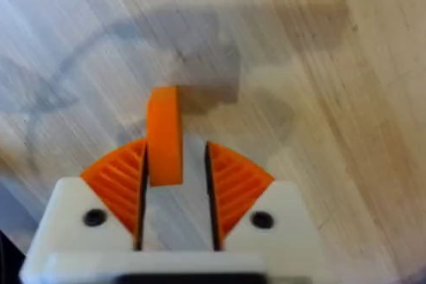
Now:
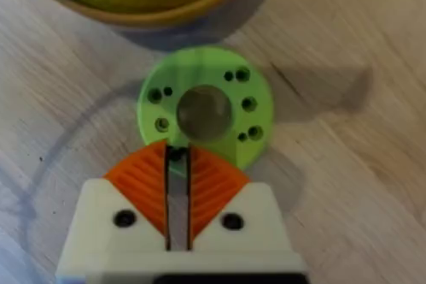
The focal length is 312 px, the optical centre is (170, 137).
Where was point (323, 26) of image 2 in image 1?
out of view
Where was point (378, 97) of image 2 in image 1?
out of view
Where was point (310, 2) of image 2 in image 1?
out of view
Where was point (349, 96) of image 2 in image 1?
out of view
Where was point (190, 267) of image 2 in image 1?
on the gripper
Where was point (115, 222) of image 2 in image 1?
on the gripper
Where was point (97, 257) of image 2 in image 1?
on the gripper
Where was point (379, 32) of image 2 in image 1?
out of view
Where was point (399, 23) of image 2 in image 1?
out of view
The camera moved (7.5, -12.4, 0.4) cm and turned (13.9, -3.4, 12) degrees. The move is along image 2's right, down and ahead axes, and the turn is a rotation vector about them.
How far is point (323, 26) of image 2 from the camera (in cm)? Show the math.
In image 1: out of view, so can't triangulate
Depth by eye ≈ 20.8 cm
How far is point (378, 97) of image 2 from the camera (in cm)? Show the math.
In image 1: out of view, so can't triangulate
Depth by eye ≈ 21.3 cm
